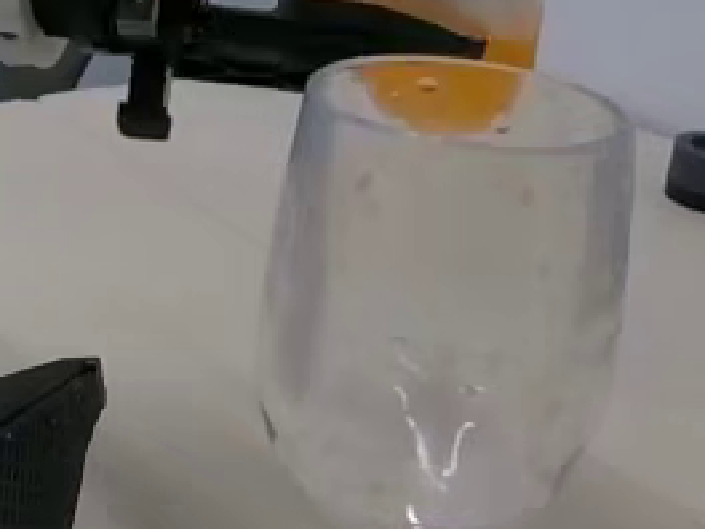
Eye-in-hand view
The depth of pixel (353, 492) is 20.4 cm.
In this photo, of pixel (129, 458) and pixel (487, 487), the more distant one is pixel (129, 458).
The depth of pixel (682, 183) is 68.6 cm.
